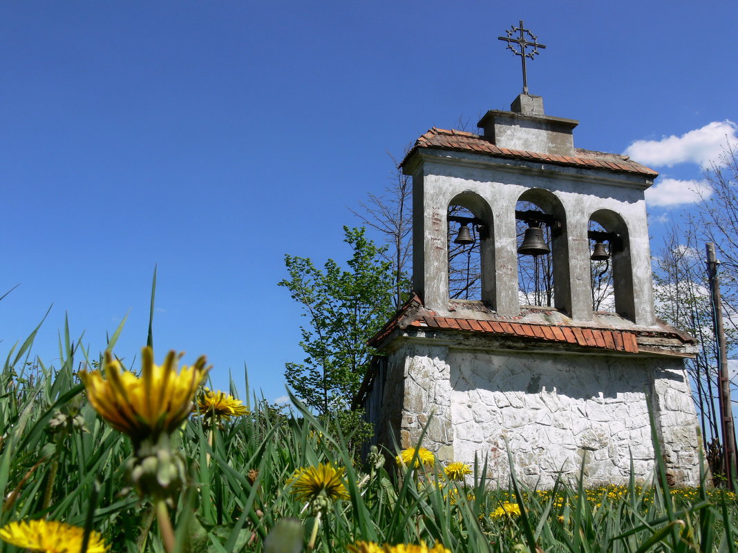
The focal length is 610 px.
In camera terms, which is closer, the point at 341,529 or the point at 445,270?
the point at 341,529

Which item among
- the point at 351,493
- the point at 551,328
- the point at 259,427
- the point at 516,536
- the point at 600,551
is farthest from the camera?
the point at 551,328

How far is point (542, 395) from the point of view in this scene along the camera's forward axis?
813cm

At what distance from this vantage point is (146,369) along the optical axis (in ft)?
1.46

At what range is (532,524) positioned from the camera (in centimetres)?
153

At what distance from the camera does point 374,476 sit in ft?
5.37

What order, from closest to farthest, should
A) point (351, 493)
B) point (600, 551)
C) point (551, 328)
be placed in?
point (351, 493) → point (600, 551) → point (551, 328)

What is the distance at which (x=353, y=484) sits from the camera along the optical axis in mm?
933

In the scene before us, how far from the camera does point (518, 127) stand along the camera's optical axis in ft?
29.9

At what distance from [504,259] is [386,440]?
2.87m

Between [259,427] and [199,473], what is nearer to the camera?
[199,473]

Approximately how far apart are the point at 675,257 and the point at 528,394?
14.3 m

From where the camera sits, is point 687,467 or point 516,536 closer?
point 516,536

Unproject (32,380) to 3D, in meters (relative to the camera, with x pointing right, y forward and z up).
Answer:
(-1.29, 2.34, -0.40)

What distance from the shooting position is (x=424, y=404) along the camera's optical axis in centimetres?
741

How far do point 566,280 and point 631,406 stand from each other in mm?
1943

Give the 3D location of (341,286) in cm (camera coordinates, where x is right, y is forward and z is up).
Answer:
(-41, 927, -15)

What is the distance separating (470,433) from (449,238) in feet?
29.9

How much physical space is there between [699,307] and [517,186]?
13026 millimetres

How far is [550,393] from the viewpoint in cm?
818

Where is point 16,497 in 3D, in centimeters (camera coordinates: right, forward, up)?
(-49, 84, -31)

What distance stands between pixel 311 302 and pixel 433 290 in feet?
7.49

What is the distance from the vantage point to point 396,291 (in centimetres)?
1434
